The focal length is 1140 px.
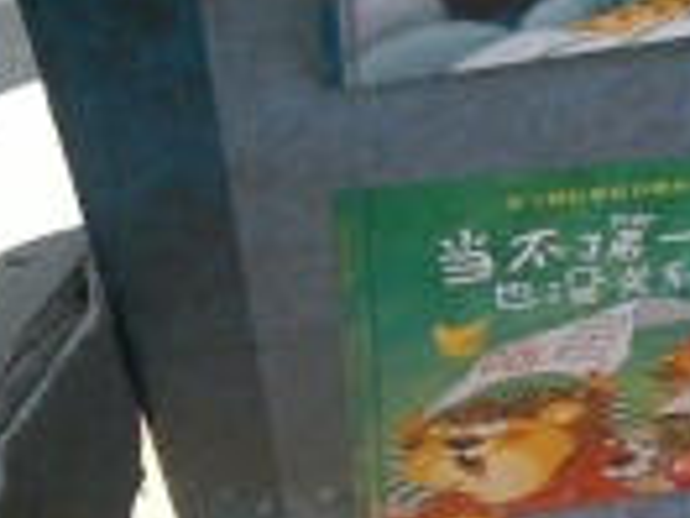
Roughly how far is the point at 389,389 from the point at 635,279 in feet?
0.074

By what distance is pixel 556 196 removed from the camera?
8.4 cm

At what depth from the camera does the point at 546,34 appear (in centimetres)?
7.4

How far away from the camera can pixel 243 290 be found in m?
0.087

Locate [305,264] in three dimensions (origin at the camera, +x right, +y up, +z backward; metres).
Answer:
(-0.003, 0.000, -0.086)

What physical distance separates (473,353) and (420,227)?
0.016 meters

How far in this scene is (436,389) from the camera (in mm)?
97

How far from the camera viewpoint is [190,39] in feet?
0.235

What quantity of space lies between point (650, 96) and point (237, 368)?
0.039 meters

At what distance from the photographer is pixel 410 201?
82 millimetres

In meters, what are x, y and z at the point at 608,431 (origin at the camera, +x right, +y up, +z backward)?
(0.025, -0.016, -0.106)

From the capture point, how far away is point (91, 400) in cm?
8.5

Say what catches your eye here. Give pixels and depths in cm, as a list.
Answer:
- back cover [603, 128]: 8.0 cm

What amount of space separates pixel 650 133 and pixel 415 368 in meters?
0.028

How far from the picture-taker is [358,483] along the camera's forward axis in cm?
10.6
